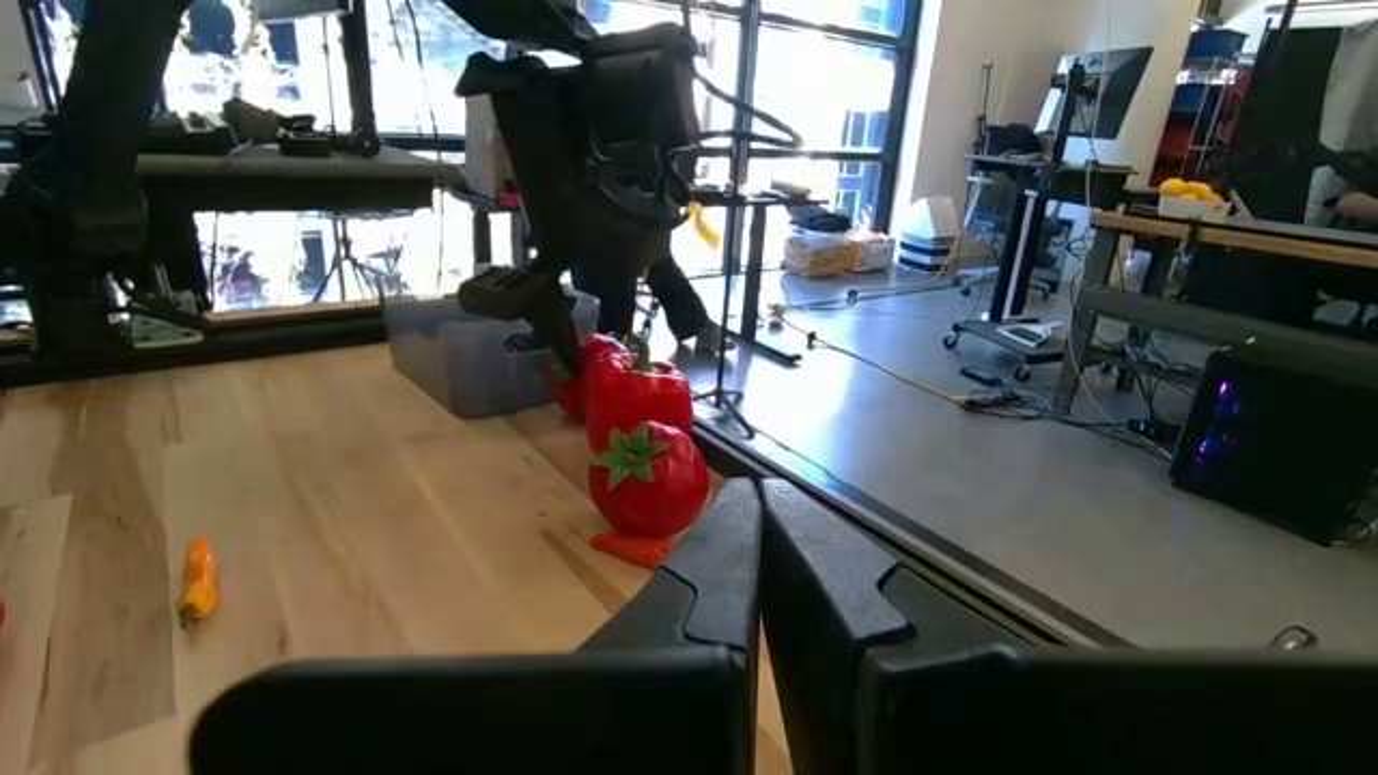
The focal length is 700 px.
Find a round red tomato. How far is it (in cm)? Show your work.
Location: (649, 476)
Opposite edges: (588, 481), (707, 481)
Size in pixels = 707 − 588 = 119 px
Actual size ≈ 6.9 cm
Distance = focal length × actual size ÷ size in pixels = 700 × 6.9 ÷ 119 = 40.6 cm
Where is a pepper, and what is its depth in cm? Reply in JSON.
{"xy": [199, 601], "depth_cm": 32.5}
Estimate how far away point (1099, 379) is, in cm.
327.5
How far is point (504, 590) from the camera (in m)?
0.364
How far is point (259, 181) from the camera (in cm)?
98.3
